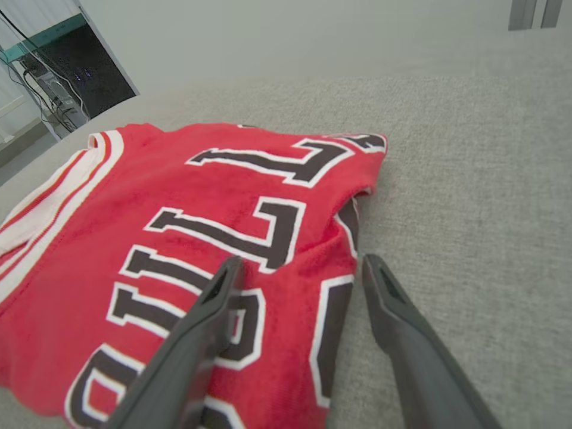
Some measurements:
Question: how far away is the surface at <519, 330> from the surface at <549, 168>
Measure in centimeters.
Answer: 7.6 cm

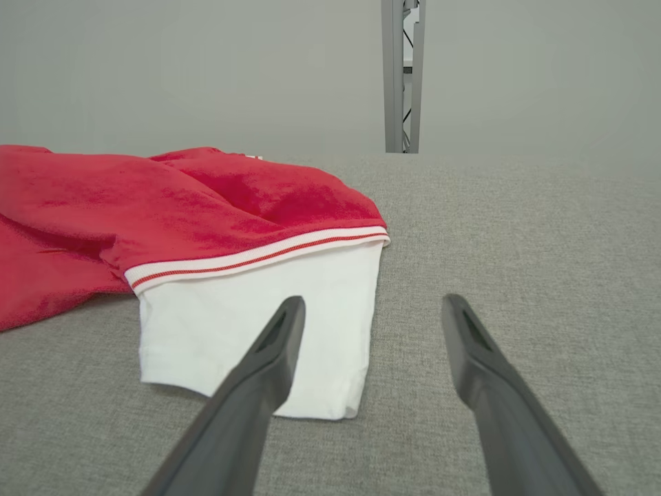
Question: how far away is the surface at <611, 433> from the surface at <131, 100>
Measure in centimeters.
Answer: 86.8 cm

